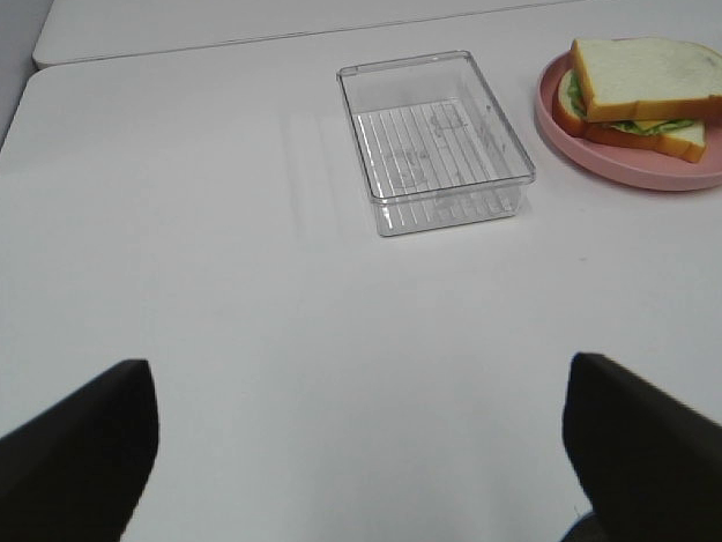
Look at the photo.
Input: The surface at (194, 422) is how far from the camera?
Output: About 15.0 inches
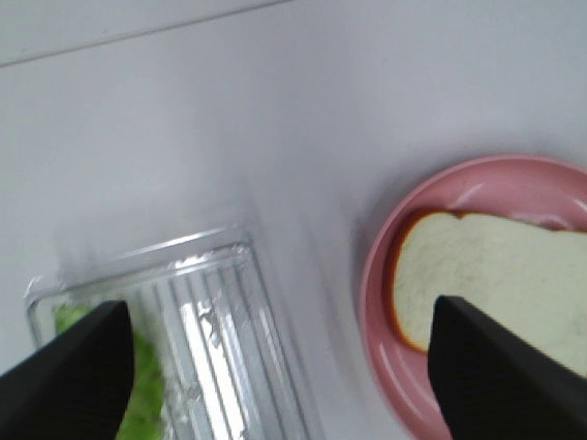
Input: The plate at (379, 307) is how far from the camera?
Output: About 13.2 inches
